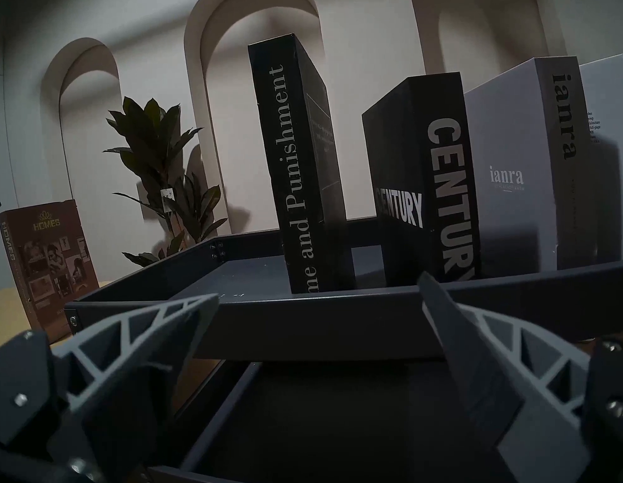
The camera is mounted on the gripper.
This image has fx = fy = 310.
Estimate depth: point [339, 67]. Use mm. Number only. 1489
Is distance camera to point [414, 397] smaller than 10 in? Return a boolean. False
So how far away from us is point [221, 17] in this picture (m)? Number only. 1.696
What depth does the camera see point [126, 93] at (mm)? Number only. 1713
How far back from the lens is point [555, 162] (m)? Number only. 0.211
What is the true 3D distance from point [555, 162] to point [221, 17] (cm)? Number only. 213.1
